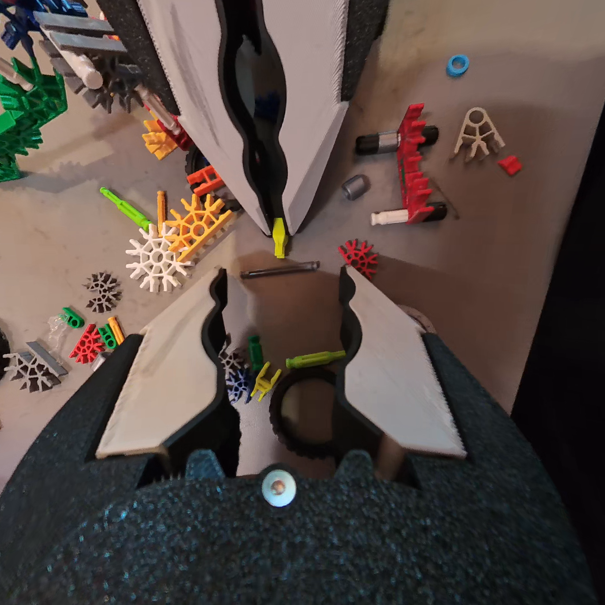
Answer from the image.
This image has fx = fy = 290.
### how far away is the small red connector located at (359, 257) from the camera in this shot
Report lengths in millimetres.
150 millimetres.

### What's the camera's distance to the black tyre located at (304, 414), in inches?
6.1 inches.

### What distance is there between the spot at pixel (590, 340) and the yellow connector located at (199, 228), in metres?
0.182 metres.

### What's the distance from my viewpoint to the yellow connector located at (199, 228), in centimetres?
15.1 centimetres.

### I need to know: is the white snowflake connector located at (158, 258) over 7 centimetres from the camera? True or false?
True.

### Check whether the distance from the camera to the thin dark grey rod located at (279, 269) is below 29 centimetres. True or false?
True.

